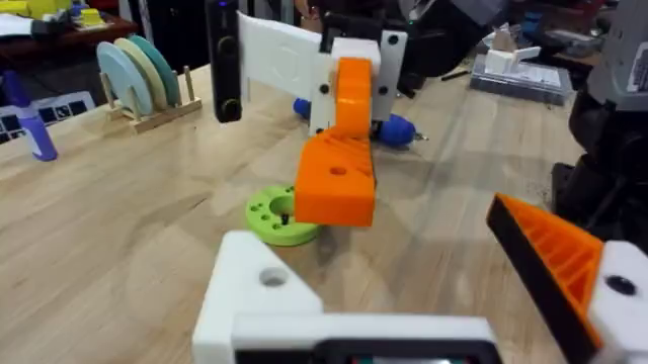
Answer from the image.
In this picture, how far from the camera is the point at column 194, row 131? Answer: The camera is separated from the point at column 194, row 131 by 57.9 cm.
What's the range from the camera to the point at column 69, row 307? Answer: The point at column 69, row 307 is at a depth of 31.9 cm.
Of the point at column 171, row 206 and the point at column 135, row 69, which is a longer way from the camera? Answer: Checking the point at column 171, row 206 against the point at column 135, row 69, the farther from the camera turns out to be the point at column 135, row 69.
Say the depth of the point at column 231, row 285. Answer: In this image, the depth of the point at column 231, row 285 is roughly 12.7 cm.
